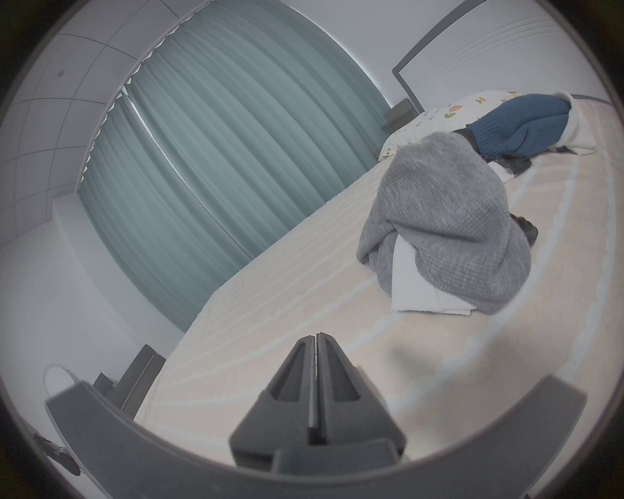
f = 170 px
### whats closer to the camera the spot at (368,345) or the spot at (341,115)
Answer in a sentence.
When the spot at (368,345) and the spot at (341,115) are compared by distance to the camera, the closer is the spot at (368,345).

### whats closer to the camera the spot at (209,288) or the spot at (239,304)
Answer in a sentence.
When the spot at (209,288) and the spot at (239,304) are compared by distance to the camera, the closer is the spot at (239,304).

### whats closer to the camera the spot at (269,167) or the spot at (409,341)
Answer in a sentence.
When the spot at (269,167) and the spot at (409,341) are compared by distance to the camera, the closer is the spot at (409,341).

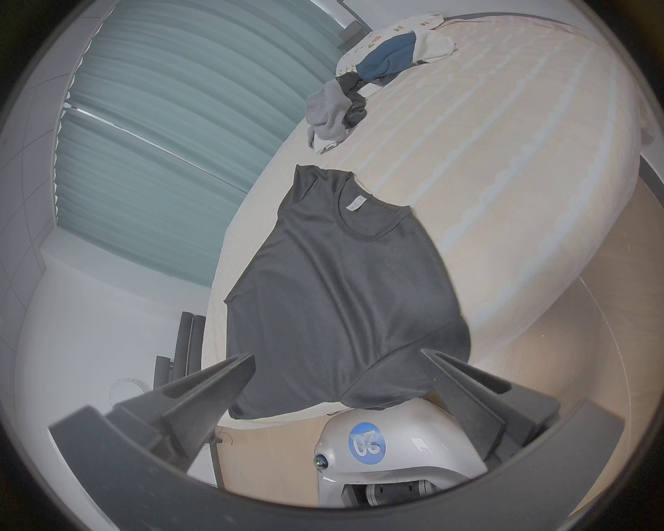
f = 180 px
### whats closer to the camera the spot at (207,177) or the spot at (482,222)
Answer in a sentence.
When the spot at (207,177) and the spot at (482,222) are compared by distance to the camera, the closer is the spot at (482,222).

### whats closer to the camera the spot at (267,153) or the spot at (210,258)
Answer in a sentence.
When the spot at (267,153) and the spot at (210,258) are compared by distance to the camera, the closer is the spot at (267,153).

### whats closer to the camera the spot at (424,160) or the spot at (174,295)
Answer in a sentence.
When the spot at (424,160) and the spot at (174,295) are compared by distance to the camera, the closer is the spot at (424,160).

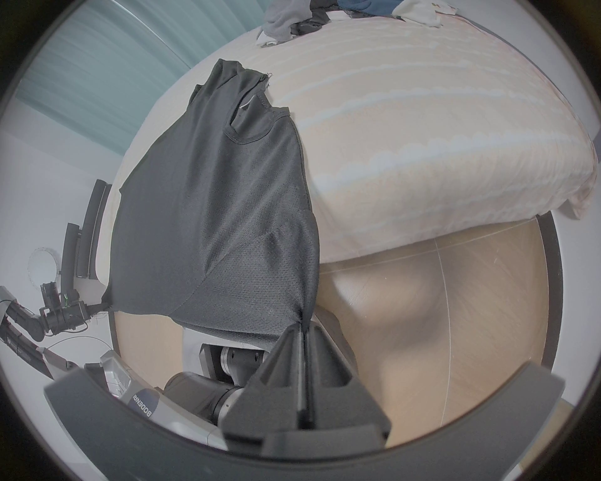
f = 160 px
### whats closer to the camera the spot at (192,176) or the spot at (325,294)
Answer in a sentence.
When the spot at (192,176) and the spot at (325,294) are compared by distance to the camera, the closer is the spot at (192,176).

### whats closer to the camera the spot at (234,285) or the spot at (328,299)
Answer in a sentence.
When the spot at (234,285) and the spot at (328,299) are compared by distance to the camera, the closer is the spot at (234,285).

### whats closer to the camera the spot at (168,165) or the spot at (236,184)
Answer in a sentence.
When the spot at (168,165) and the spot at (236,184) are compared by distance to the camera, the closer is the spot at (236,184).

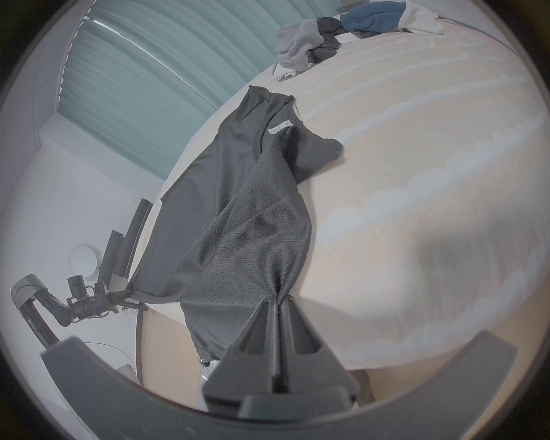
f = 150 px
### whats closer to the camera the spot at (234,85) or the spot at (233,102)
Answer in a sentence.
When the spot at (234,85) and the spot at (233,102) are compared by distance to the camera, the closer is the spot at (233,102).

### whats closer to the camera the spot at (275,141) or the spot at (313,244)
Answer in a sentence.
When the spot at (275,141) and the spot at (313,244) are compared by distance to the camera, the closer is the spot at (313,244).

